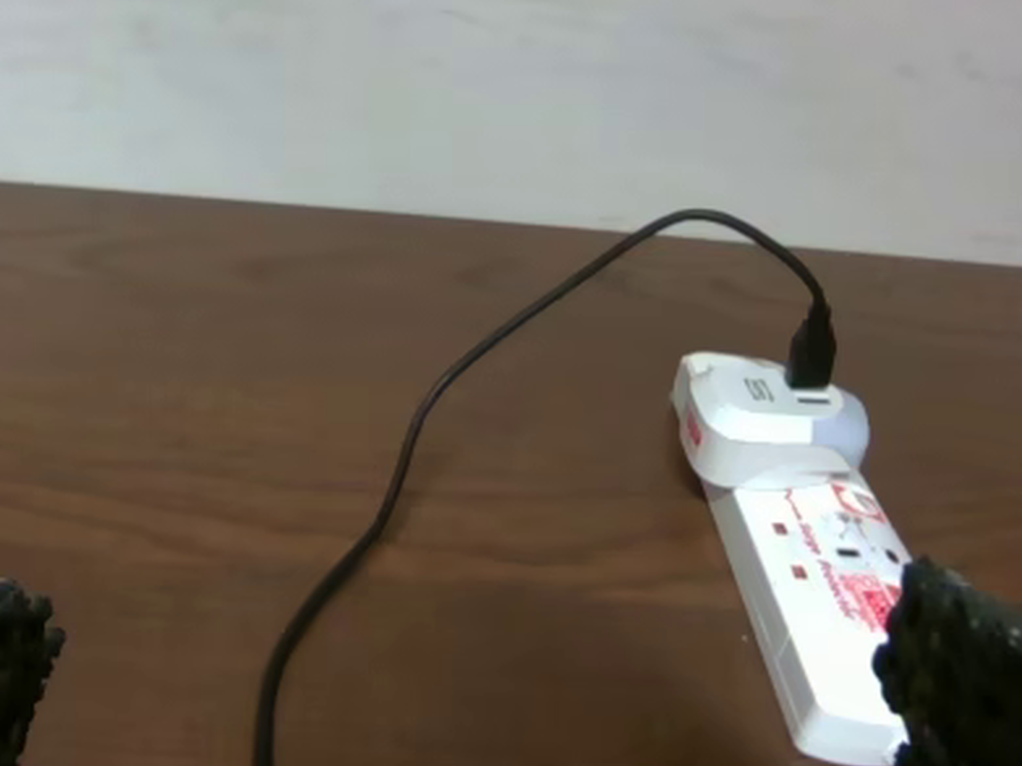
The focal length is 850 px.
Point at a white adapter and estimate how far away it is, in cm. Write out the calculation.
Location: (774, 440)
Edges: (751, 359), (885, 764)
Size in pixels = sqrt((885 - 751)^2 + (764 - 359)^2) = 427 px
Real size ≈ 15.5 cm
Depth = focal length * real size / size in pixels = 850 * 15.5 / 427 = 30.9 cm
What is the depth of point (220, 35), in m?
0.557
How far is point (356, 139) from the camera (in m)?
0.590
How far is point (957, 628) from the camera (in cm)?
8.1
